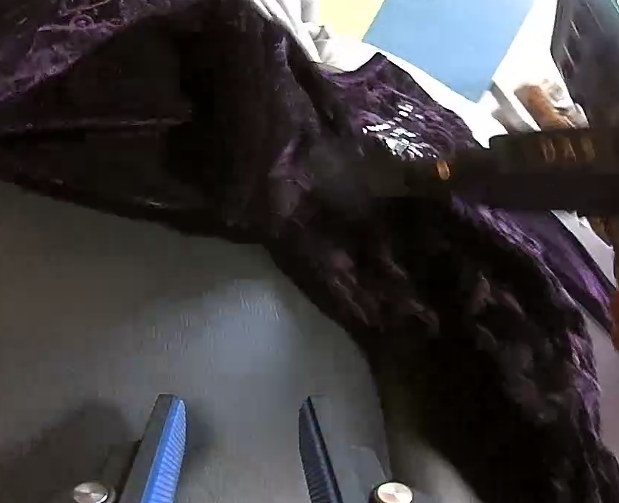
**Question:** How far is the point at (214, 434) from me, looking through this camera? [inches] Tell me briefly.
**Answer:** Looks like 5.5 inches.

**Question:** How far is the point at (357, 260) from me, looking through this camera? [inches] Tell me briefly.
**Answer:** Looks like 8.0 inches.

**Question:** How far is the point at (203, 188) from me, looking through this camera? [inches] Tell me briefly.
**Answer:** Looks like 7.2 inches.

**Question:** How far is the point at (172, 309) from me, looking through this camera? [inches] Tell me briefly.
**Answer:** Looks like 6.3 inches.

**Question:** How far is the point at (90, 251) from me, looking through this camera? [inches] Tell me briefly.
**Answer:** Looks like 6.2 inches.

**Question:** How far is the point at (473, 445) from me, looking through this camera? [inches] Tell me briefly.
**Answer:** Looks like 7.5 inches.

**Question:** How far would I have to move to get from the point at (172, 309) to the point at (473, 445) in a straight line? [inches] Tell me briefly.
**Answer:** Roughly 5.9 inches.

**Question:** Give me the depth of the point at (374, 36). [inches] Tell me briefly.
**Answer:** Roughly 35.0 inches from the viewpoint.

